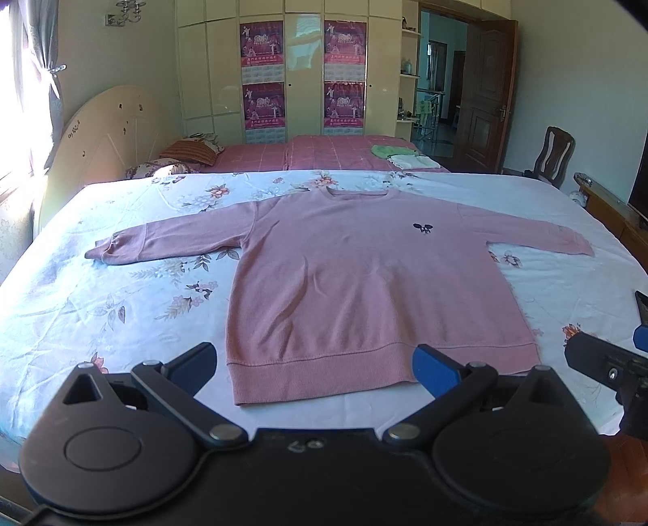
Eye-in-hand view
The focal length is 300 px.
**Range to the floral bedsheet at 134,291 in centimetres? Tell me briefly.**
It's 46.8 cm away.

**Range to the headboard at 105,138 in centimetres? Tell me briefly.**
It's 119.2 cm away.

**Range to the pink long-sleeved sweater at 357,279 in centimetres? Tell me briefly.**
It's 49.4 cm away.

**Range to the wooden chair at 555,156 in centimetres? Tell me briefly.**
It's 192.8 cm away.

**Range to the spot at 547,281 in centimetres? Tell me briefly.**
It's 49.2 cm away.

**Range to the spot at 177,140 in centimetres? Tell me briefly.**
It's 225.2 cm away.

**For this image, determine the depth of the spot at 358,414. Use centimetres. Tell me briefly.**
The spot at 358,414 sits about 31.5 cm away.

